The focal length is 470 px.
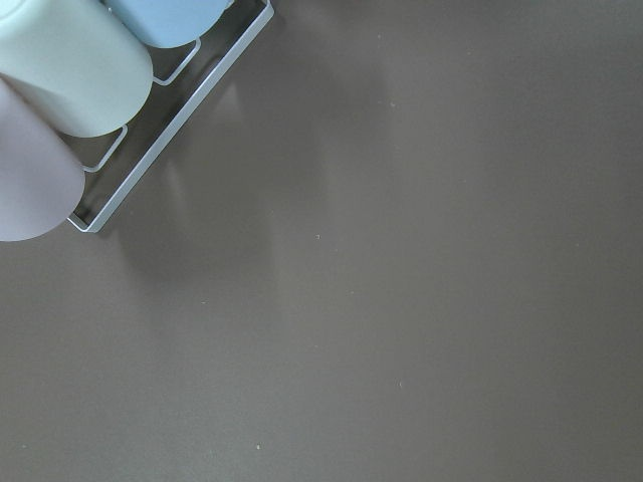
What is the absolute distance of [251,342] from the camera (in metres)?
0.37

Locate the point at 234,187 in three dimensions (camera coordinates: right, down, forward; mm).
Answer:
(-70, -45, 372)

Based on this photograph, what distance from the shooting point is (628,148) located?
13.09 inches

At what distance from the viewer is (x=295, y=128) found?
0.37 meters

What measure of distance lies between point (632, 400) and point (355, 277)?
0.706 ft

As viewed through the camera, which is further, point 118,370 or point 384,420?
point 118,370

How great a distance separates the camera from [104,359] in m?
0.39

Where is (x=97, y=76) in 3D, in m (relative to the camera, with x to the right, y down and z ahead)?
(-0.126, -0.094, 0.262)

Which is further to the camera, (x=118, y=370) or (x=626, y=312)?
(x=118, y=370)

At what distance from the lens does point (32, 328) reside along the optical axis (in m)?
0.39

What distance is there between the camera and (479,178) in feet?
1.14

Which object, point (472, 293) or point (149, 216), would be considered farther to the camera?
point (149, 216)

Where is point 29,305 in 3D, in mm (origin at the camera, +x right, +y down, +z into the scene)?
(-248, 53, 395)

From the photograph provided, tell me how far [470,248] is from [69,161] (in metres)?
0.28

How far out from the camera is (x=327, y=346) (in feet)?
1.19

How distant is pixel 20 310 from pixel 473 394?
37.6cm

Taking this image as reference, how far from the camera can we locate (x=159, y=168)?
38.1 centimetres

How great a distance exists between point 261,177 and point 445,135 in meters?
0.14

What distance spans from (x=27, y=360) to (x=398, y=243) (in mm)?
326

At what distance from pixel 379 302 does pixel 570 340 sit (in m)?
0.14

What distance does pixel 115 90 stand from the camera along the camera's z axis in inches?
10.77
